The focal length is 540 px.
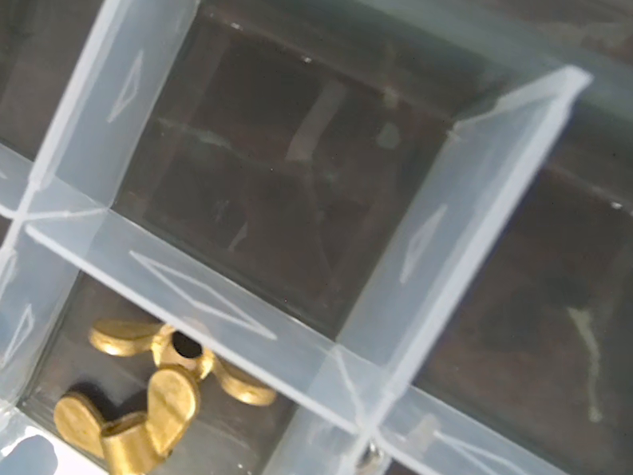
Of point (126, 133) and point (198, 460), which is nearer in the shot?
point (126, 133)

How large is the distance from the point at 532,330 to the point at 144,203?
10.3 centimetres

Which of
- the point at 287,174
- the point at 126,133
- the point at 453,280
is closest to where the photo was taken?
the point at 453,280

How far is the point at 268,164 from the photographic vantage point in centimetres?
15.1

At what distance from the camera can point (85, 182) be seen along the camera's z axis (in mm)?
117

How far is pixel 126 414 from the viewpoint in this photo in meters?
0.150

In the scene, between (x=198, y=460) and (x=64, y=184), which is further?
(x=198, y=460)

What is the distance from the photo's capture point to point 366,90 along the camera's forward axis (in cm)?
15.1

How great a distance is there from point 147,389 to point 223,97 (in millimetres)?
81

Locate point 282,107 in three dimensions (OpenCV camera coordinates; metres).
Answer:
(-0.010, -0.033, 0.150)

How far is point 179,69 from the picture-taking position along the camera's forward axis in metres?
0.147

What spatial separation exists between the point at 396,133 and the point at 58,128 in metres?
0.090

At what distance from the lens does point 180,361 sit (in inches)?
5.63

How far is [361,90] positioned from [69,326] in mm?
103

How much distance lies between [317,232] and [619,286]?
0.228ft

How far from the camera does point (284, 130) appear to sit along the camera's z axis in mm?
151

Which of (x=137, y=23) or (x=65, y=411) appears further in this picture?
(x=65, y=411)

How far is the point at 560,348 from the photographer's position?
160 millimetres

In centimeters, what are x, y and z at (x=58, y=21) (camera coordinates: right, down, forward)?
(-7.3, -5.9, 14.2)

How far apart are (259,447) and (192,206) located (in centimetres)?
6.6

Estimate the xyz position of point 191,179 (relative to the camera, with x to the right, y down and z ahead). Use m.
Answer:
(-0.035, -0.015, 0.150)

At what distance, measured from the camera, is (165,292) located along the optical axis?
0.107 metres

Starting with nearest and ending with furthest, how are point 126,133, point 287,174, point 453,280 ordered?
point 453,280 → point 126,133 → point 287,174
